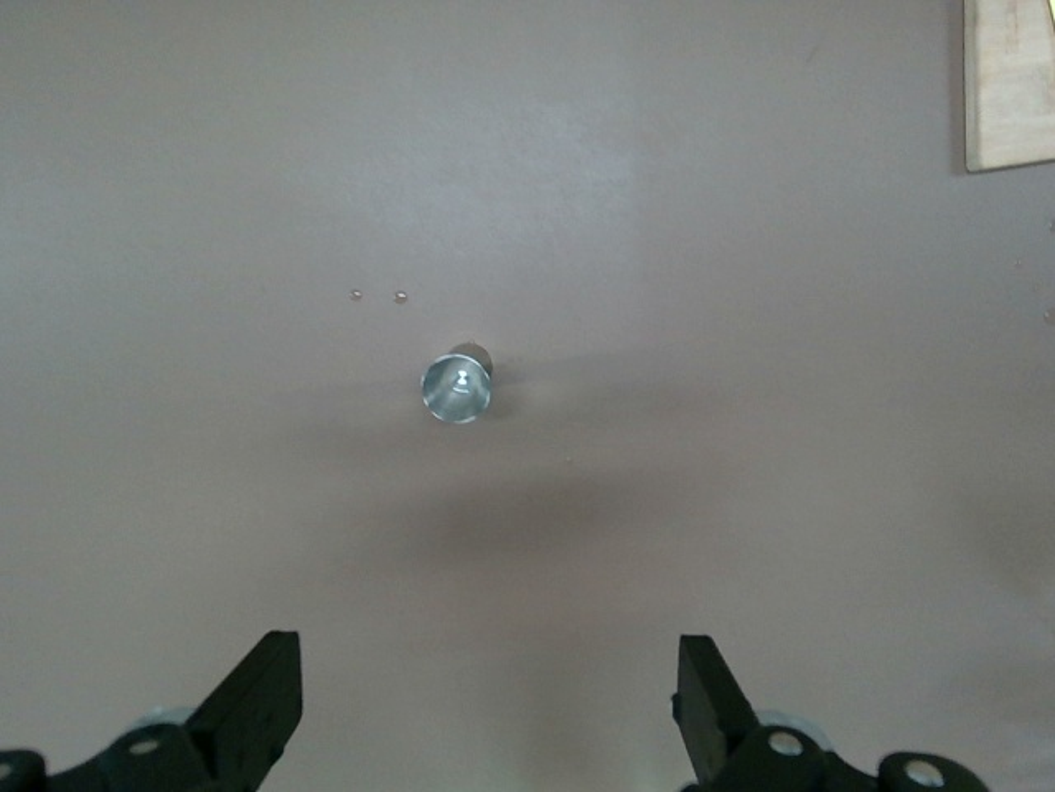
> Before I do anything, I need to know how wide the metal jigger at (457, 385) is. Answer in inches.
I'd put it at 1.8 inches.
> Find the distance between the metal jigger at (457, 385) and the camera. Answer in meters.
0.442 meters or so.
